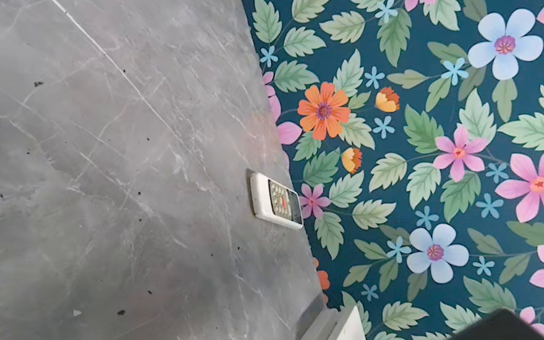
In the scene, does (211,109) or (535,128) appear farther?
(535,128)

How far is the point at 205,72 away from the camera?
1.637ft

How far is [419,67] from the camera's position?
657 millimetres

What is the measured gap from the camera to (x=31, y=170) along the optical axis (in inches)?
9.90

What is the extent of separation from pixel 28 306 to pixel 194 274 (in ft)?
0.535

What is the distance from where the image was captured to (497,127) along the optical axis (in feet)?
2.044

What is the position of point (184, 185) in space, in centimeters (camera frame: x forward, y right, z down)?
(39.5, -8.5, 1.5)

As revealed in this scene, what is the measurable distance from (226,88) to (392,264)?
1.288ft

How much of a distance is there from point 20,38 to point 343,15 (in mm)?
528

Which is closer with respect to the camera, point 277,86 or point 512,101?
point 512,101

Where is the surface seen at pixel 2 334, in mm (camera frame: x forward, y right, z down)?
(208, -142, 81)

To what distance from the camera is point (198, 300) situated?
1.202ft

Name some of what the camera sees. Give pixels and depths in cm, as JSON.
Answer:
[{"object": "white remote control", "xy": [275, 201], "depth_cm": 54.4}]

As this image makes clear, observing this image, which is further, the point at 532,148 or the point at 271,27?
the point at 271,27

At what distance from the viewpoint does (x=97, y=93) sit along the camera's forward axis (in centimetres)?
32.3

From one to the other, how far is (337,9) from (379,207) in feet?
1.021

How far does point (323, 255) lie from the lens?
0.744 metres

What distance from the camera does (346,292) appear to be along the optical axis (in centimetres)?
73.4
